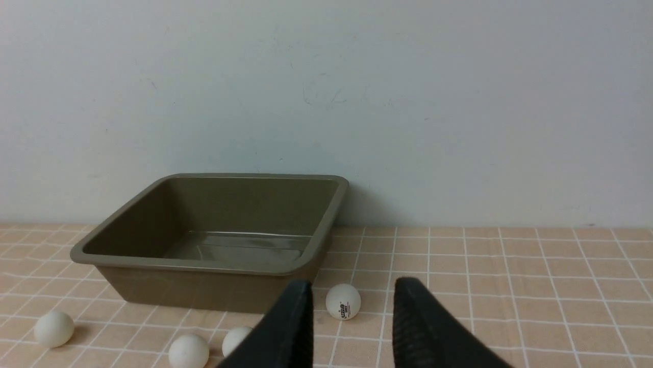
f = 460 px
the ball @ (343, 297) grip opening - 3.9 cm
